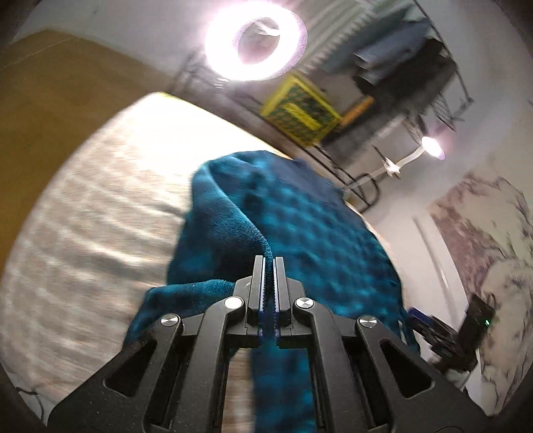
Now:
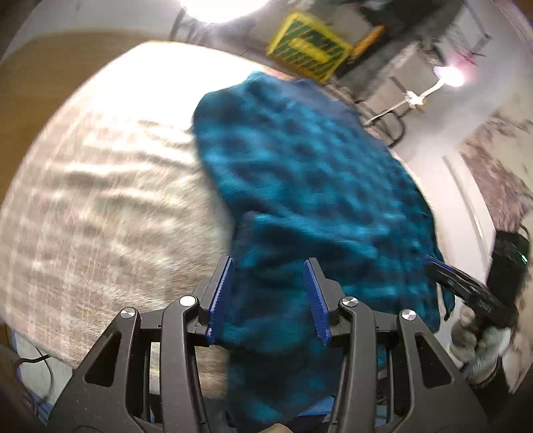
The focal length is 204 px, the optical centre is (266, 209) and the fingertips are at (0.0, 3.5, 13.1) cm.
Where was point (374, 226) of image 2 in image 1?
[350, 304]
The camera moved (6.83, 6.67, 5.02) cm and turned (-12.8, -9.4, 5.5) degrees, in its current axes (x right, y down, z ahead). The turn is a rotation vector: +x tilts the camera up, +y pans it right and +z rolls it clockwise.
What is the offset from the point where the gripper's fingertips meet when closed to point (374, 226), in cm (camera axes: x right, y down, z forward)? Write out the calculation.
In image 1: (350, 304)
Lens distortion: too large to triangulate
Estimated depth ≈ 31.7 cm
Right of the camera ≈ 18.6 cm
Down from the camera ≈ 2.9 cm
From the fingertips = (right, down, depth) − fingertips = (18.6, 2.9, 31.7) − (0.0, 3.5, 13.1) = (18.6, -0.6, 18.6) cm
Would closing now pinch that exact spot? no
